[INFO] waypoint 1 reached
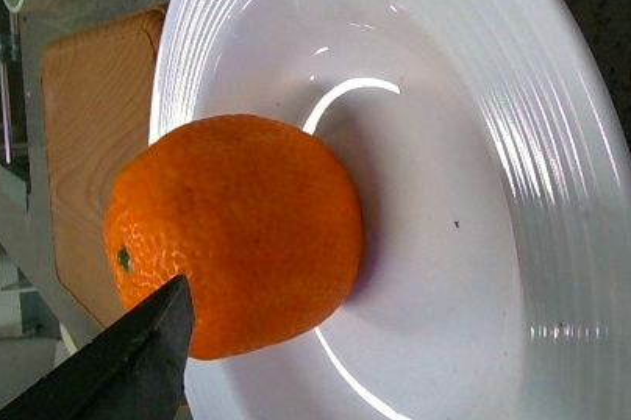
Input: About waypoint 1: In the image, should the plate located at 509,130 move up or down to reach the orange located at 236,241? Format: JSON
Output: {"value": "down"}
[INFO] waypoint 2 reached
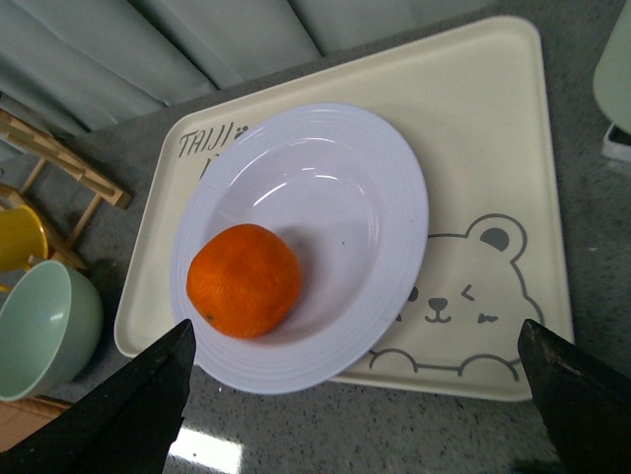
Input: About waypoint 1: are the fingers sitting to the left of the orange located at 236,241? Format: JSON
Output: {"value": false}
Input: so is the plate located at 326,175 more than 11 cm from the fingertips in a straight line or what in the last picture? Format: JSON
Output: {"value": true}
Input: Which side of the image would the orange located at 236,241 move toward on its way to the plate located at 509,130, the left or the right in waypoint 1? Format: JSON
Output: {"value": "right"}
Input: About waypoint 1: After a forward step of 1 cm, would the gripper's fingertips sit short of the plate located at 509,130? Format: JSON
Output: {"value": true}
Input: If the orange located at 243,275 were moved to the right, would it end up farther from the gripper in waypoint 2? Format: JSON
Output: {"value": false}
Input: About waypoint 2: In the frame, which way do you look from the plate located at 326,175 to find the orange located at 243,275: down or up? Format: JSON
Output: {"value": "down"}
